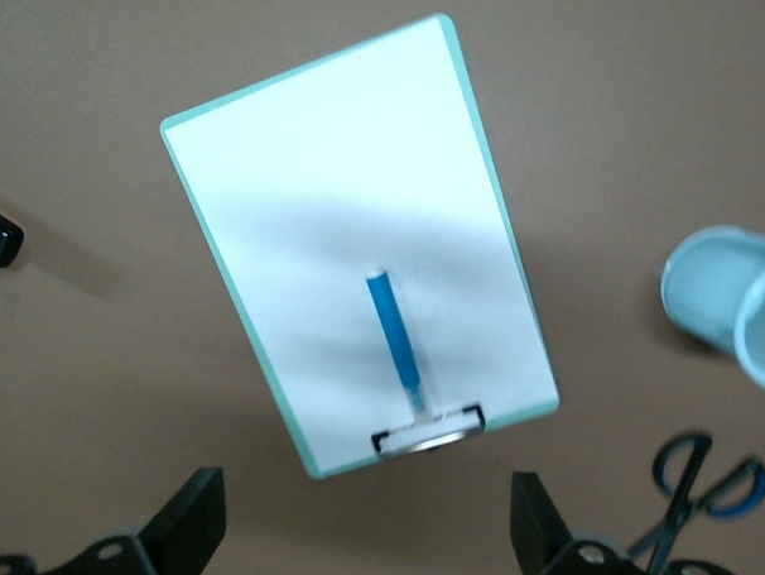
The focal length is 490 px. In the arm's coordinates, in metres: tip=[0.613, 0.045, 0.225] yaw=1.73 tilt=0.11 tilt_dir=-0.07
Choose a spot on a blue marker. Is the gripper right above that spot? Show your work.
Blue marker: at (380, 287)
Spot straight below the gripper: (394, 321)
Gap right in the image ≈ -0.010 m
Gap up in the image ≈ 0.026 m
Image right, in the arm's axes = (cos(yaw), sin(yaw)) = (cos(1.73), sin(1.73)) = (-0.159, 0.987)
Image up, in the arm's axes = (-sin(yaw), cos(yaw)) = (-0.987, -0.159)
Move = gap right × image right + gap up × image up = -0.010 × (-0.159, 0.987) + 0.026 × (-0.987, -0.159) = (-0.024, -0.014) m
Target = tip + move = (0.613, 0.045) + (-0.024, -0.014) = (0.589, 0.031) m
Length of the move = √((-0.024)² + (-0.014)²) = 0.028 m
Lined up (within 0.02 m)? 0.028 ≥ 0.02, so no
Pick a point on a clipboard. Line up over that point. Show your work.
Clipboard: at (343, 167)
Spot straight below the gripper: (394, 321)
Gap right in the image ≈ -0.035 m
Gap up in the image ≈ 0.114 m
Image right, in the arm's axes = (cos(yaw), sin(yaw)) = (cos(1.73), sin(1.73)) = (-0.159, 0.987)
Image up, in the arm's axes = (-sin(yaw), cos(yaw)) = (-0.987, -0.159)
Move = gap right × image right + gap up × image up = -0.035 × (-0.159, 0.987) + 0.114 × (-0.987, -0.159) = (-0.107, -0.053) m
Target = tip + move = (0.613, 0.045) + (-0.107, -0.053) = (0.506, -0.008) m
Length of the move = √((-0.107)² + (-0.053)²) = 0.119 m
Lined up already (within 0.02 m)? 0.119 ≥ 0.02, so no
